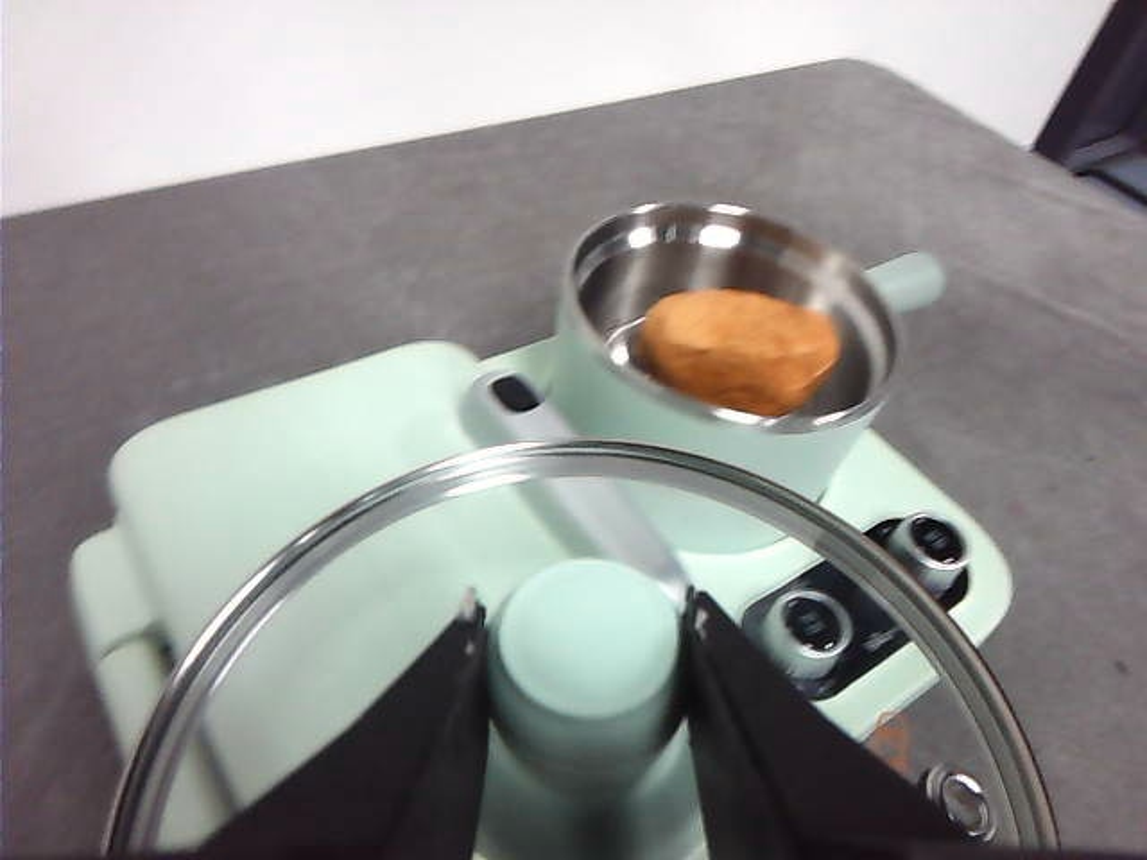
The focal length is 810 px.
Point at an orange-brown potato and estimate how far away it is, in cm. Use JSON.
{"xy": [742, 350], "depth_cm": 36.0}
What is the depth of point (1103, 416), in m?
0.585
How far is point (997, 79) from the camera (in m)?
1.253
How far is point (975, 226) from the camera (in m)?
0.749
